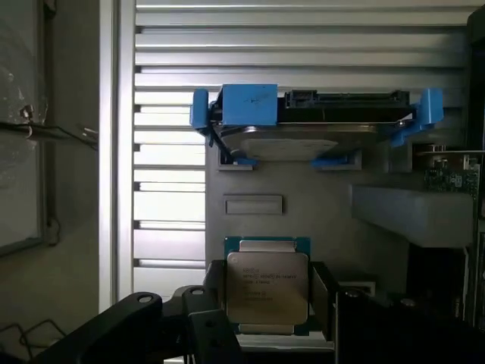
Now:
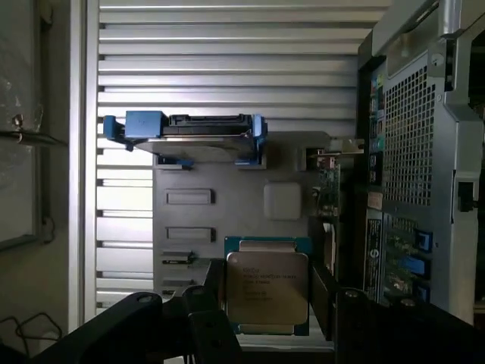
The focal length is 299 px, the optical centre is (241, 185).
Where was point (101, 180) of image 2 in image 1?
[138, 184]
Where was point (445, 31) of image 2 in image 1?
out of view
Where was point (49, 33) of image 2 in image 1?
[53, 21]
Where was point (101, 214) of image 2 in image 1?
[138, 226]
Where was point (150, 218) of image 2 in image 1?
[201, 230]
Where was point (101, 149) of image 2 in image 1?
[138, 145]
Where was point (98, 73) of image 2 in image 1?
[135, 51]
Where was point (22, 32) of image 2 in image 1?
[24, 19]
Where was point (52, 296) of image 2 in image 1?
[58, 303]
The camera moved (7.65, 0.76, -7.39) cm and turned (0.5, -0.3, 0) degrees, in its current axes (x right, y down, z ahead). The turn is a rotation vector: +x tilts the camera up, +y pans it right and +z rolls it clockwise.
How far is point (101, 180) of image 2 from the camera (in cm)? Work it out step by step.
Same point in image 1: (138, 184)
Lens distortion: small
Without the rotation = (138, 184) rotated by (-0.5, 0.3, 0) degrees = (140, 187)
Parallax in x = 140 - 101 = 39 px
Pixels from centre = 140 - 241 = -101 px
Depth = (focal length * move right - pixels from centre * move ahead) / parallax = (299 * 7.65 - (-101) * (-7.39)) / 39 = (2287.35 - 746.39) / 39 = 1540.96 / 39 = 39.5 cm
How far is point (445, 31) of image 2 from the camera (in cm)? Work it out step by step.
Same point in image 1: out of view, so can't triangulate
Estimated depth ~ 20.5 cm
